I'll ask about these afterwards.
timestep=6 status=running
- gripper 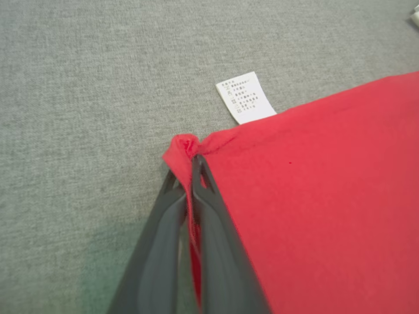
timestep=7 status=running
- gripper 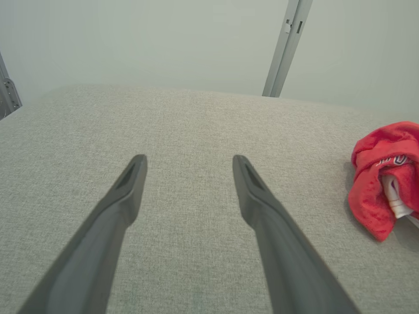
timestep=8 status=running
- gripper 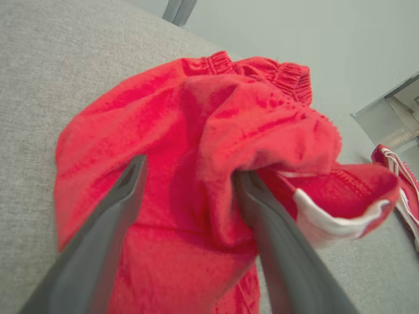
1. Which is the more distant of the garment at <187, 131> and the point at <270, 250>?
garment at <187, 131>
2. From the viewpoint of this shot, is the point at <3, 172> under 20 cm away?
Yes.
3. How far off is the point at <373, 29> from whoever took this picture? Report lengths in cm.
73.5
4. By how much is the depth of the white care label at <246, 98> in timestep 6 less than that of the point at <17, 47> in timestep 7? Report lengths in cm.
50.2
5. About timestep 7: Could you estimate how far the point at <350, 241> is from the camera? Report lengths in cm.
21.8
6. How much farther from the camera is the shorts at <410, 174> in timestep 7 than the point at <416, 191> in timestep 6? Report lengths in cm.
8.5
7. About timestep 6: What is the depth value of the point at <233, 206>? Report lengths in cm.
10.4
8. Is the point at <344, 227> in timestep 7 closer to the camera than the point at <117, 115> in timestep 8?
No.
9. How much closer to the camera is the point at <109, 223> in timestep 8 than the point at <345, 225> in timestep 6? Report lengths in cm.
4.9
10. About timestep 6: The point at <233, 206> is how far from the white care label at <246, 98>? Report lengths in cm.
6.4
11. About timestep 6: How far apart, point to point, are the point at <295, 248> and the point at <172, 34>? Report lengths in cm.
14.0
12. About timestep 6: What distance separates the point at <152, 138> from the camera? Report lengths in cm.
10.6
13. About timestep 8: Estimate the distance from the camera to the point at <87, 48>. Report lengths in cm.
16.1
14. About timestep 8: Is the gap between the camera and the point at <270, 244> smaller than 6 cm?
No.
